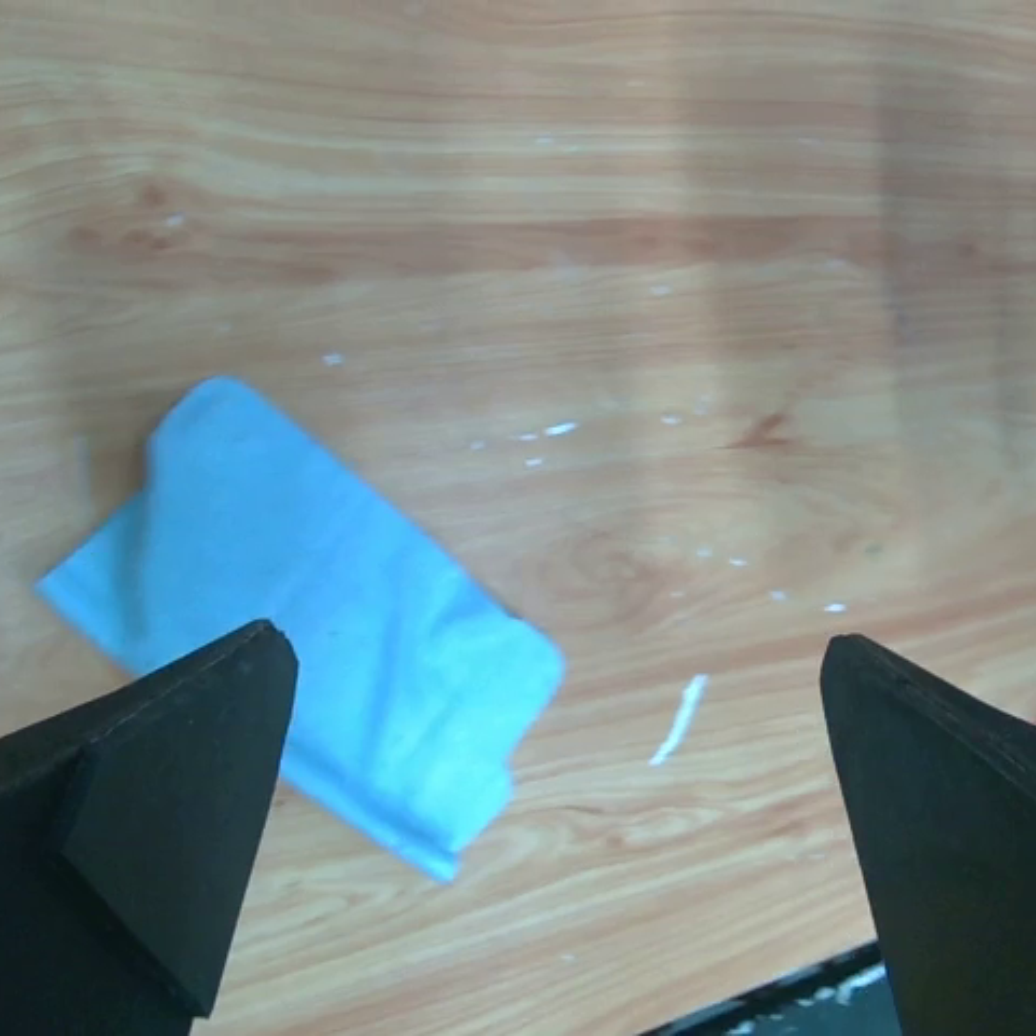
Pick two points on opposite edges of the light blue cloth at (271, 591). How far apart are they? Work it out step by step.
Actual size ~ 13.2 cm
Edges: (143, 494), (505, 769)
Size in pixels = sqrt((505 - 143)**2 + (769 - 494)**2) = 455 px
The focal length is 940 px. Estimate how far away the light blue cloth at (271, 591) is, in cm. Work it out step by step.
Distance from the camera = focal length * actual size / size in pixels = 940 * 13.2 / 455 = 27.3 cm
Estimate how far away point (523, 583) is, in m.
0.284
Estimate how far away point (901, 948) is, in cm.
11.4
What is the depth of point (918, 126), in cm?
32.4
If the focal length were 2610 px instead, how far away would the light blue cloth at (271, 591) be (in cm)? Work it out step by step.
Distance from the camera = focal length * actual size / size in pixels = 2610 * 13.2 / 455 = 75.7 cm
